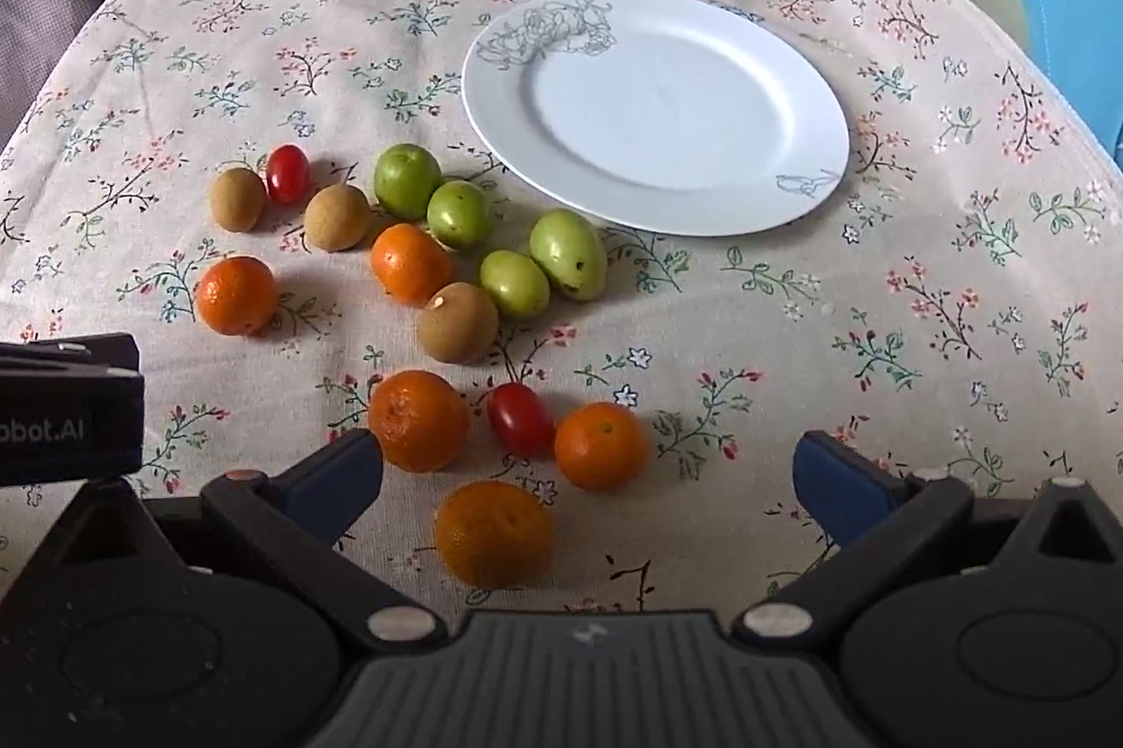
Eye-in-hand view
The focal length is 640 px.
Q: In the picture, would the brown fruit at <456, 330> be moved right or left to get to the white plate at <647, 109>?
A: right
Q: With the gripper camera view in mind, would the brown fruit at <456, 330> be narrower than 50mm? Return a boolean.
A: true
Q: Destination is the white plate at <647, 109>. Moving the brown fruit at <456, 330> there: closer to the camera or farther from the camera?
A: farther
Q: the spot where the small round orange citrus fruit at <494, 535> is: what camera-relative move (left/right, up/down, forward/back) gets the brown fruit at <456, 330> there?
A: right: 18mm, down: 57mm, back: 43mm
Q: Considering only the image's vertical axis, to reach the brown fruit at <456, 330>, which way does the white plate at <647, 109> need to move?
A: down
